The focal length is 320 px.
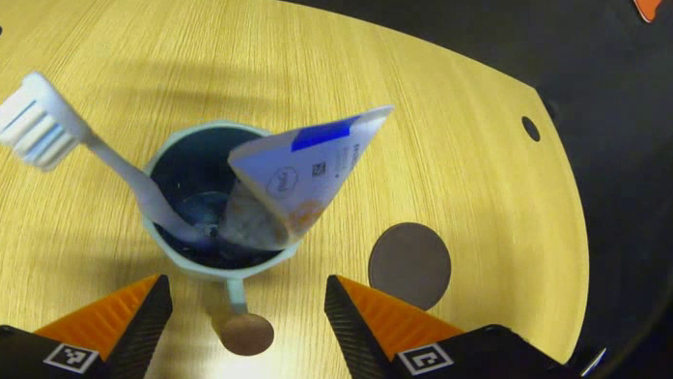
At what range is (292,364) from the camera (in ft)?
0.718

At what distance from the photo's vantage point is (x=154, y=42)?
0.840 ft

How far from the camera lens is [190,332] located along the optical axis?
194 mm

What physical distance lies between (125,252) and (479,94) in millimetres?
552

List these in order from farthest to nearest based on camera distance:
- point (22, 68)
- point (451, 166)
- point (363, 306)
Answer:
point (451, 166), point (22, 68), point (363, 306)

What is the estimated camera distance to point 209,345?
196 mm

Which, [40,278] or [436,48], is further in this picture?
[436,48]

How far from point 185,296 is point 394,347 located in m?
0.172

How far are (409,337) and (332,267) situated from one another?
0.163 m

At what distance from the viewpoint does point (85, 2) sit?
22.6 cm

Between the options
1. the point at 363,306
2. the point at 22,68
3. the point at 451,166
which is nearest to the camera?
the point at 363,306

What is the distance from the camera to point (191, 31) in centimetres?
28.0

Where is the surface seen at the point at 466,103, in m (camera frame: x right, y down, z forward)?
(0.214, -0.139, 0.442)

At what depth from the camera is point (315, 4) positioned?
0.361 metres

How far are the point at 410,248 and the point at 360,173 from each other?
0.099 m

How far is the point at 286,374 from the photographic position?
0.214 m

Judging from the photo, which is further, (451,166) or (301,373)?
(451,166)

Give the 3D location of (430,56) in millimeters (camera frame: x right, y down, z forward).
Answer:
(167, -233, 450)

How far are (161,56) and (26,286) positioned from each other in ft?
0.953

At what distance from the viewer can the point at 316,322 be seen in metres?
0.239

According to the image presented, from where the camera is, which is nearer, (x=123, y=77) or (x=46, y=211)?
(x=46, y=211)

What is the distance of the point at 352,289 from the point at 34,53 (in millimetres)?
401

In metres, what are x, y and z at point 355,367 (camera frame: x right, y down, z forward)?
(0.013, 0.078, 0.102)
